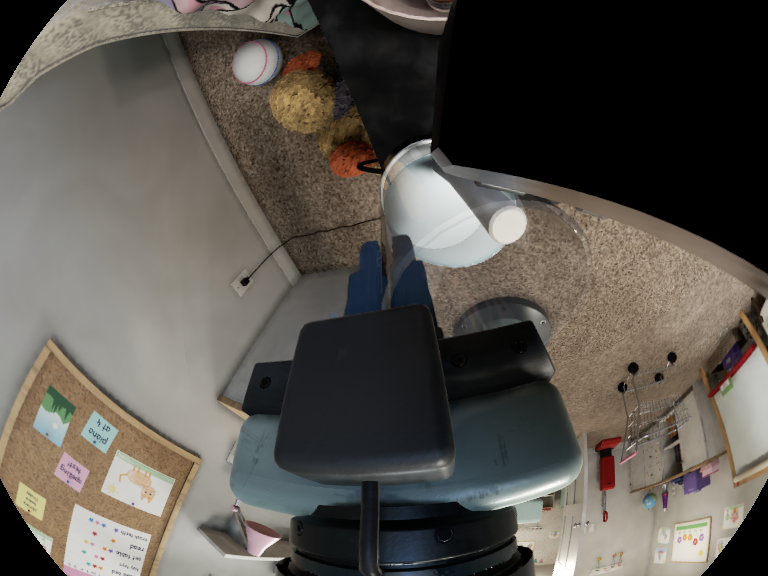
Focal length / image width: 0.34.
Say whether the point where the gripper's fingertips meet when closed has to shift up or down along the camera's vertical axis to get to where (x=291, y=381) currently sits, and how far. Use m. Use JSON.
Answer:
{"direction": "down", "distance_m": 0.038}

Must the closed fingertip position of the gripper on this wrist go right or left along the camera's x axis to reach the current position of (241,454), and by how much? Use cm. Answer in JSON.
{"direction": "left", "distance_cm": 4.4}

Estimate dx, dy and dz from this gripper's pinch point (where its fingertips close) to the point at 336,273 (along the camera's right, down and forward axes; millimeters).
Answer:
(-219, -47, 998)

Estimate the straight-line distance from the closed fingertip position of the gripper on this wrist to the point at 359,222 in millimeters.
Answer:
862

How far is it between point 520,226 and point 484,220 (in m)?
0.016

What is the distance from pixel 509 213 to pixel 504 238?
12 mm

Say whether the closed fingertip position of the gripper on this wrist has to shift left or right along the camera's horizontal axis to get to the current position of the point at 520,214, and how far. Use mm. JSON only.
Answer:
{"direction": "right", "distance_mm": 52}

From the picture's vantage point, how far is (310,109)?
545 mm

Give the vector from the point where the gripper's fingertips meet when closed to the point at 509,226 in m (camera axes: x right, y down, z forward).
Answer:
(0.048, -0.006, -0.062)

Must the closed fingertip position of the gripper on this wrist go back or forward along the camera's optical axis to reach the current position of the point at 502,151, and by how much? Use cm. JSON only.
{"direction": "back", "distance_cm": 10.6}

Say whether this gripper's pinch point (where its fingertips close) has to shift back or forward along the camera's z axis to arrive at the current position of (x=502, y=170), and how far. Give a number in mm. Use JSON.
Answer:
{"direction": "back", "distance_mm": 103}

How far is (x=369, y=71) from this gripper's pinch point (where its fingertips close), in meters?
0.232

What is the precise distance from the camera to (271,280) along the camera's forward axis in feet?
3.633

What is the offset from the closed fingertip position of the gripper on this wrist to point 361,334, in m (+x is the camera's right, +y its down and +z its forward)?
(-0.008, 0.028, -0.104)

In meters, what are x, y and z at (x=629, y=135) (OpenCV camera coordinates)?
(0.039, -0.024, 0.022)

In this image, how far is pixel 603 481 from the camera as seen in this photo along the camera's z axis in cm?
164.3

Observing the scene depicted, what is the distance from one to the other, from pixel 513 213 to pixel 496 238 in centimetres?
1.3

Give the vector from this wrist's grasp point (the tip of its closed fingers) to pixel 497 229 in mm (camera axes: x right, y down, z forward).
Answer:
(43, -5, -61)

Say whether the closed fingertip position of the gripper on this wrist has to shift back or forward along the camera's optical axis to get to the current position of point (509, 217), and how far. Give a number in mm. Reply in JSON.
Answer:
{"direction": "back", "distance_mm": 65}

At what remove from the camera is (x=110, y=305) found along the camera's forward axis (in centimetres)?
45.4
